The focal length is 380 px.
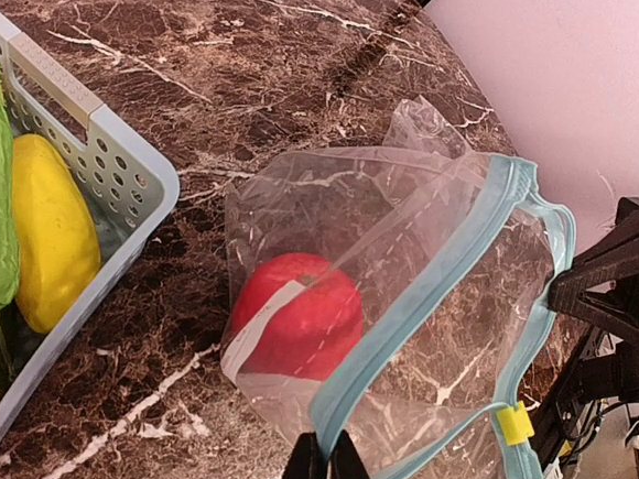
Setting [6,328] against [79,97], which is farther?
[79,97]

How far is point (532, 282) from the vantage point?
15.9 centimetres

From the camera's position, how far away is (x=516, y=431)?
0.111 m

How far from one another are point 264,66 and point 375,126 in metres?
0.133

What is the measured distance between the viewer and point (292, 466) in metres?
0.072

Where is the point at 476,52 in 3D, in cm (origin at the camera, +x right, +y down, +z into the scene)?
(31.8, -38.0, 65.8)

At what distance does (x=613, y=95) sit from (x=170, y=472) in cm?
76.0

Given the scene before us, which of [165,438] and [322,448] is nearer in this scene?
[322,448]

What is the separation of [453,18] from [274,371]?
2.570 feet

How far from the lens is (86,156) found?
0.179 metres

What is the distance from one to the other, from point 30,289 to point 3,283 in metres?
0.028

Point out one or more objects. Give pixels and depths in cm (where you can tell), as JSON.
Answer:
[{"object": "yellow slider", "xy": [515, 423], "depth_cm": 11.2}, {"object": "light-blue zipper", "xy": [435, 300]}, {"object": "light-blue mesh basket", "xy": [105, 162]}]

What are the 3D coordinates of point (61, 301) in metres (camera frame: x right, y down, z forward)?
(-0.121, 0.028, 0.147)

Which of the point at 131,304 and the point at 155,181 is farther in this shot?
the point at 131,304

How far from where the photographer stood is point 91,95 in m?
0.156

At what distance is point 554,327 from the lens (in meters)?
0.454

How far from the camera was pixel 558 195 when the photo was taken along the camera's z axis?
60.5 cm

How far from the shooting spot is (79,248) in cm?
15.8
